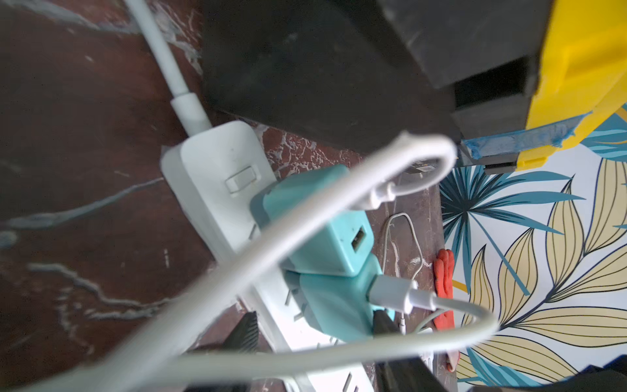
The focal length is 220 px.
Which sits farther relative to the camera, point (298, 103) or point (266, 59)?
point (298, 103)

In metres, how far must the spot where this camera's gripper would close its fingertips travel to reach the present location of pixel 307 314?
0.032

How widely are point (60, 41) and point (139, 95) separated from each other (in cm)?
2.6

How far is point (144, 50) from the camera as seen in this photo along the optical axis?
0.102 meters

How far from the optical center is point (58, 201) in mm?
78

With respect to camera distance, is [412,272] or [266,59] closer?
[266,59]

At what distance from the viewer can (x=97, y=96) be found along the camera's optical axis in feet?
0.291

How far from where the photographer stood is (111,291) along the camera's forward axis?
0.086 meters

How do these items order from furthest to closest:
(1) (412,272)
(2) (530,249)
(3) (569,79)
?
(2) (530,249) > (1) (412,272) > (3) (569,79)

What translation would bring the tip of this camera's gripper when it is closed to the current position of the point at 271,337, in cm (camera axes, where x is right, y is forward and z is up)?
(-2.4, 3.2, -2.7)

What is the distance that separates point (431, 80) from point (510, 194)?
0.595 meters

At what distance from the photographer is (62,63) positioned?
0.082 meters

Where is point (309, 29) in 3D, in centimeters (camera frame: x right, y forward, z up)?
(-0.1, 6.9, 4.9)

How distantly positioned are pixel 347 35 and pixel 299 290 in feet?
0.361

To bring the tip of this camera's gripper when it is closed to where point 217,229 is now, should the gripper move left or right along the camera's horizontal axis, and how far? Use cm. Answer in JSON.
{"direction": "left", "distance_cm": 4.3}

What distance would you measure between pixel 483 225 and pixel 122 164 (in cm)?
66.7

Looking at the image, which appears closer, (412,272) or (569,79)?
(569,79)

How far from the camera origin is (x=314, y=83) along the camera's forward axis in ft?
0.318

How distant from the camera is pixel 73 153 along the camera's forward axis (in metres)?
0.082

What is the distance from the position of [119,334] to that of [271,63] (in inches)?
4.57

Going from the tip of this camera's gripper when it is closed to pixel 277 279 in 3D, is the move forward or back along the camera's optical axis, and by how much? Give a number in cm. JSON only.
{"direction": "forward", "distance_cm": 2.3}

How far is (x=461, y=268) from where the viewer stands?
0.555 metres

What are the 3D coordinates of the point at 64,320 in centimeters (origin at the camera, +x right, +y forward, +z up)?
(-8.7, 7.7, -4.1)

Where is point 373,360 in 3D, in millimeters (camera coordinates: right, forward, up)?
(21, 77, -55)

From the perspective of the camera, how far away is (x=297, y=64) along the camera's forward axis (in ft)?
0.277

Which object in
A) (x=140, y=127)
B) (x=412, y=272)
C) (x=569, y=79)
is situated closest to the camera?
(x=569, y=79)

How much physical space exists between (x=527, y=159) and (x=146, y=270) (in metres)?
0.305
